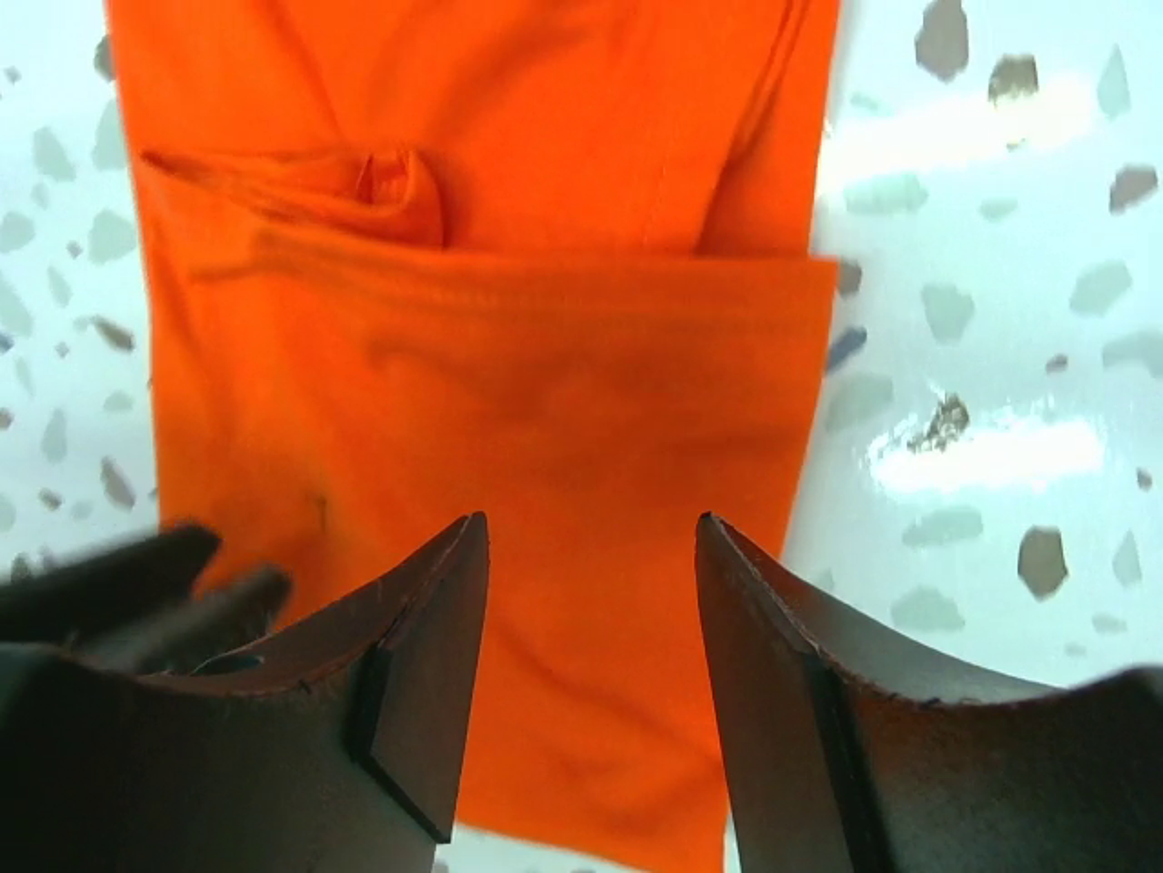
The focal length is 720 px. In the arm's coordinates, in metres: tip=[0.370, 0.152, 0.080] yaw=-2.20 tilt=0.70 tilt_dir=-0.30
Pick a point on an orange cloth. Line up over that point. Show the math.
Orange cloth: pixel (478, 262)
Where the gripper would land: (644, 468)
Offset right in the picture ≈ -0.045 m
Offset up in the picture ≈ 0.056 m
Picture right, in the arm's axes = (cos(yaw), sin(yaw)) = (cos(-2.20), sin(-2.20)) = (-0.589, -0.808)
Picture up, in the arm's axes = (-sin(yaw), cos(yaw)) = (0.808, -0.589)
Move = offset right × picture right + offset up × picture up = -0.045 × (-0.589, -0.808) + 0.056 × (0.808, -0.589) = (0.072, 0.003) m
Target = tip + move = (0.370, 0.152) + (0.072, 0.003) = (0.442, 0.155) m
Length of the move = √(0.072² + 0.003²) = 0.072 m
Lined up before the move (within 0.02 m)? 0.072 ≥ 0.02, so no
